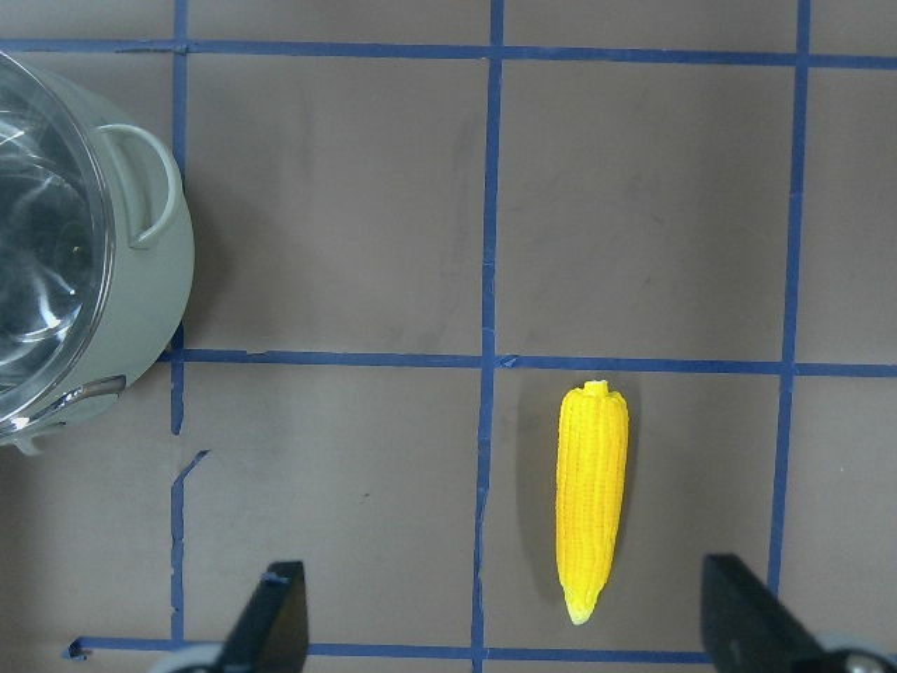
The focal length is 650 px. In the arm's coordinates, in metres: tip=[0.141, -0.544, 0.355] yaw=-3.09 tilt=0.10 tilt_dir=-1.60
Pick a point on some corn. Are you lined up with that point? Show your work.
Corn: pixel (593, 428)
Going straight down, the gripper lands at: (468, 412)
Error right in the image ≈ 0.089 m
Error up in the image ≈ -0.010 m
Image right, in the arm's axes = (cos(yaw), sin(yaw)) = (cos(-3.09), sin(-3.09)) = (-0.999, -0.052)
Image up, in the arm's axes = (-sin(yaw), cos(yaw)) = (0.052, -0.999)
Move = error right * image right + error up * image up = 0.089 * (-0.999, -0.052) + (-0.010) * (0.052, -0.999) = (-0.089, 0.005) m
Goal = tip + move = (0.141, -0.544) + (-0.089, 0.005) = (0.052, -0.539) m
Distance to move = sqrt((-0.089)^2 + 0.005^2) = 0.089 m
Lined up (within 0.02 m)? 0.089 >= 0.02, so no
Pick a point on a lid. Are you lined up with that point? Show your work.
Lid: pixel (53, 202)
Going straight down, the gripper lands at: (468, 412)
Error right in the image ≈ -0.287 m
Error up in the image ≈ 0.160 m
Image right, in the arm's axes = (cos(yaw), sin(yaw)) = (cos(-3.09), sin(-3.09)) = (-0.999, -0.052)
Image up, in the arm's axes = (-sin(yaw), cos(yaw)) = (0.052, -0.999)
Move = error right * image right + error up * image up = -0.287 * (-0.999, -0.052) + 0.160 * (0.052, -0.999) = (0.295, -0.145) m
Goal = tip + move = (0.141, -0.544) + (0.295, -0.145) = (0.436, -0.689) m
Distance to move = sqrt(0.295^2 + (-0.145)^2) = 0.329 m
Lined up (within 0.02 m)? 0.329 >= 0.02, so no
